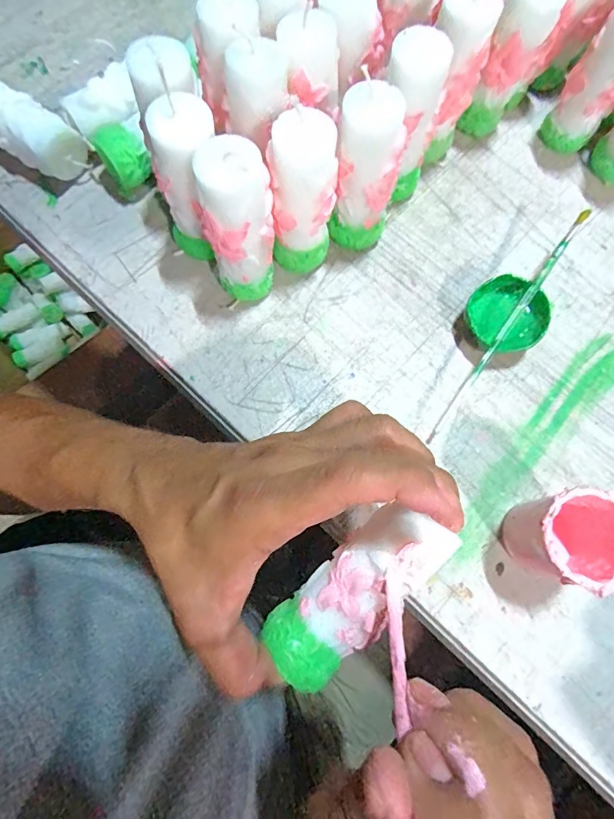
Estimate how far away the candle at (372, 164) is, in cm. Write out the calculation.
Edge pixels: (378, 78), (360, 251)
Real size ~ 11.7 cm
Size in pixels = sqrt((378 - 360)**2 + (251 - 78)**2) = 174 px
Focal length ~ 450 px
Distance = focal length * real size / size in pixels = 450 * 11.7 / 174 = 30.3 cm
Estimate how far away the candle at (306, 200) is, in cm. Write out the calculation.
Edge pixels: (301, 104), (301, 274)
Real size ~ 11.0 cm
Size in pixels = 274 - 104 = 170 px
Distance = focal length * real size / size in pixels = 450 * 11.0 / 170 = 29.1 cm
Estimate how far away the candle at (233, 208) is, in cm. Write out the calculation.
Edge pixels: (224, 135), (252, 302)
Real size ~ 10.7 cm
Size in pixels = sqrt((252 - 224)**2 + (302 - 135)**2) = 169 px
Distance = focal length * real size / size in pixels = 450 * 10.7 / 169 = 28.5 cm
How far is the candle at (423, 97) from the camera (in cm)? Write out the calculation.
Edge pixels: (435, 28), (391, 203)
Real size ~ 12.6 cm
Size in pixels = sqrt((435 - 391)**2 + (203 - 28)**2) = 180 px
Distance = focal length * real size / size in pixels = 450 * 12.6 / 180 = 31.5 cm
